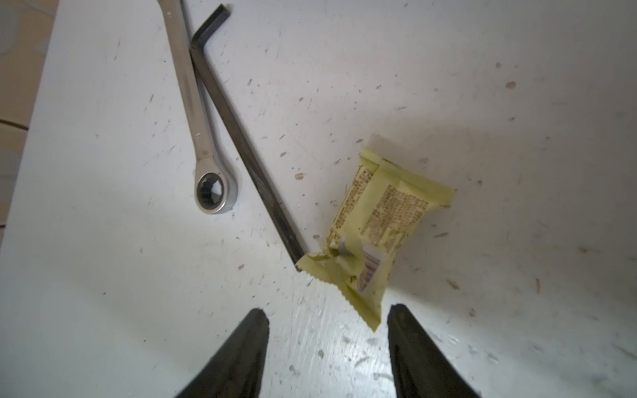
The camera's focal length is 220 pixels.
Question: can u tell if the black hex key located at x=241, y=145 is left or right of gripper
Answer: left

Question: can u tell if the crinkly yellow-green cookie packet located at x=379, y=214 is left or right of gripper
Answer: right

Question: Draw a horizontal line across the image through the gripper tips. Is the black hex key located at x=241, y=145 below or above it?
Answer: above

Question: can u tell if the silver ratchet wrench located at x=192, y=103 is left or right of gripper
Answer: left

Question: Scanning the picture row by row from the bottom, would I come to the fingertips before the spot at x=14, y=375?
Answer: no

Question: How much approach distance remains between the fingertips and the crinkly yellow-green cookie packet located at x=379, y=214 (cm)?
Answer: 4.0

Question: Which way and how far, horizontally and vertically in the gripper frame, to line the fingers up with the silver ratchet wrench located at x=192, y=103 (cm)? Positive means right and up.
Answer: -10.7, 6.9

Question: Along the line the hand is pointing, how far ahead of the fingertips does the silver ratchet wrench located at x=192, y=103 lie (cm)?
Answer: 12.9

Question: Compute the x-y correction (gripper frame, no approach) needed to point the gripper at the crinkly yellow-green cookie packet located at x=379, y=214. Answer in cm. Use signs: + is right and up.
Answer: 2.9, 2.6

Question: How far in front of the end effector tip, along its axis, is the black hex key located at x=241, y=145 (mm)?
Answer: 99

